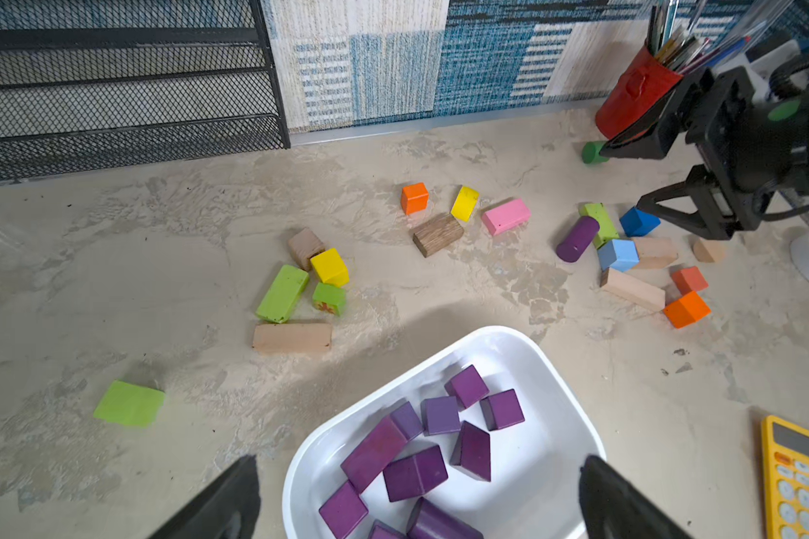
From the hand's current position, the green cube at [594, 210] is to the right.
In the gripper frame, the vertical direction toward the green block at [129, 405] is down.
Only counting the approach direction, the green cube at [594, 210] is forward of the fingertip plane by 0.380 m.
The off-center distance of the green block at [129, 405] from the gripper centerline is 0.244 m to the left.
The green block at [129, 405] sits 0.274 m from the camera.
